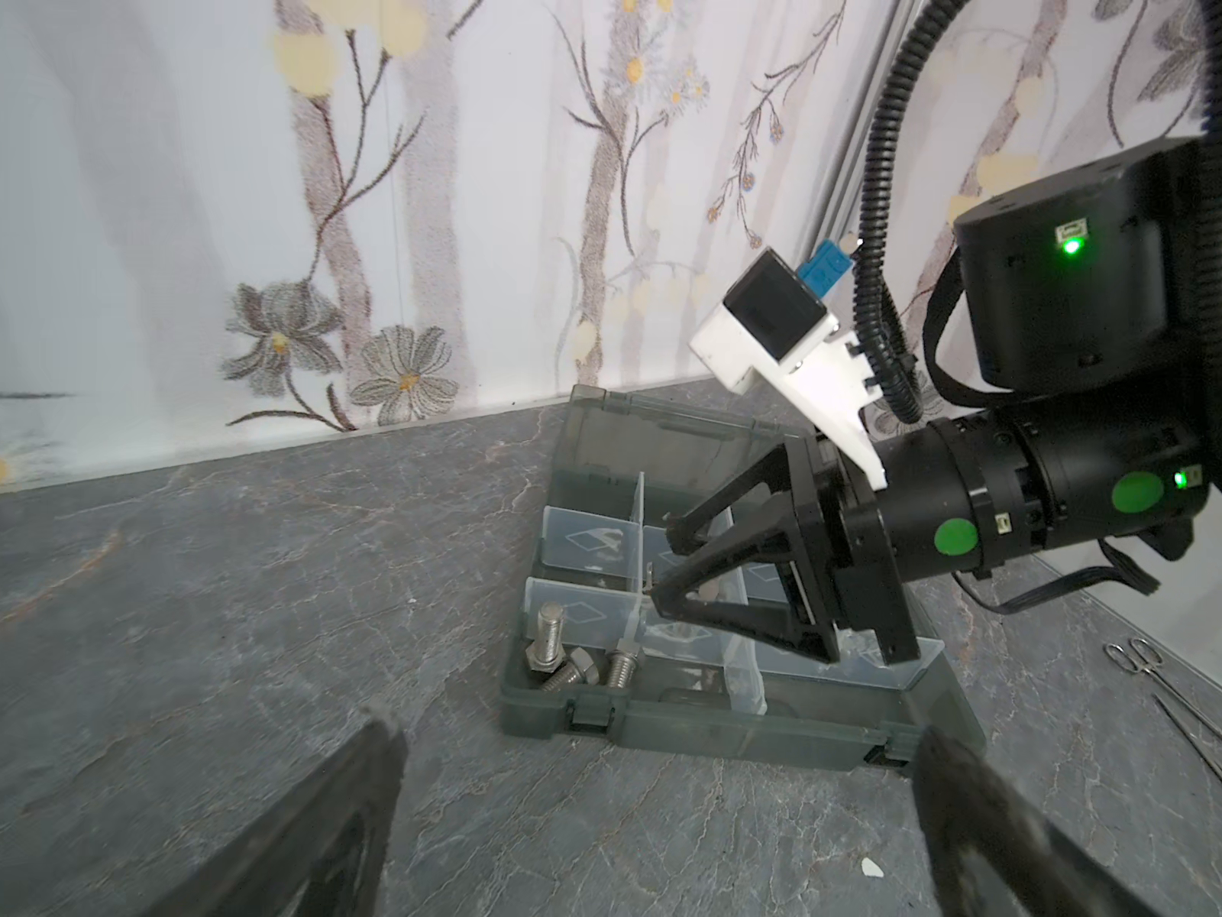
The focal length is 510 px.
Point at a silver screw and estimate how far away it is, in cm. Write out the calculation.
Position in the image: (544, 651)
Edges: (545, 604), (545, 672)
Span in the image = 672 − 604 = 68 px
Real span ≈ 4.1 cm
Distance from the camera = focal length × real span ÷ span in the image = 510 × 4.1 ÷ 68 = 30.8 cm
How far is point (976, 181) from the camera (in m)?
0.624
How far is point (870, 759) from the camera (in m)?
0.314
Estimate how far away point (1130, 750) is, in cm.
38.9
